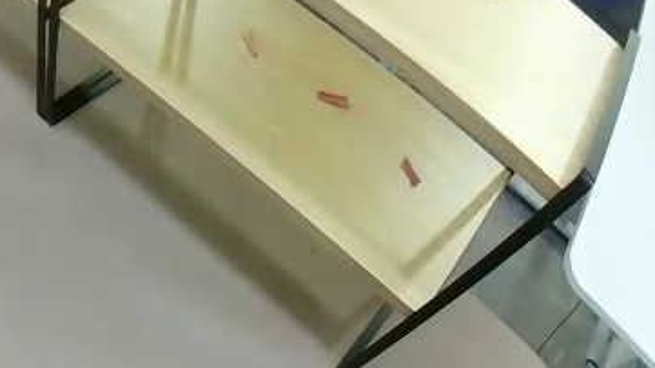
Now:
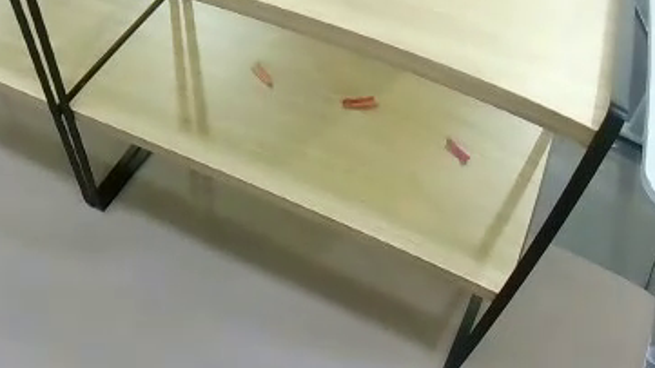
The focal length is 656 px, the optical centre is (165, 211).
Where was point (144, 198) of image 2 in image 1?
[95, 127]
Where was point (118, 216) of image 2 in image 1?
[67, 139]
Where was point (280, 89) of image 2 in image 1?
[263, 62]
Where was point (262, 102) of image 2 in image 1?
[243, 68]
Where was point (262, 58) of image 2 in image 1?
[255, 28]
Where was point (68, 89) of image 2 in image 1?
out of view
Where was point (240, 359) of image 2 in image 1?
[145, 306]
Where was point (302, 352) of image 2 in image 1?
[206, 316]
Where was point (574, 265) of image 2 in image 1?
[481, 314]
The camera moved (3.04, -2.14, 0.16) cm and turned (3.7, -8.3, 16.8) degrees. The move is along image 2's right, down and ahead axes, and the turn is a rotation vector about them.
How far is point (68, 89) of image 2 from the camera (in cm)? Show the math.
Match in image 1: out of view, so can't triangulate
Depth by eye ≈ 59.4 cm
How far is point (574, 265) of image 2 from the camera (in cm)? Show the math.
Match in image 1: (481, 314)
Lens distortion: too large to triangulate
Depth by eye ≈ 59.4 cm
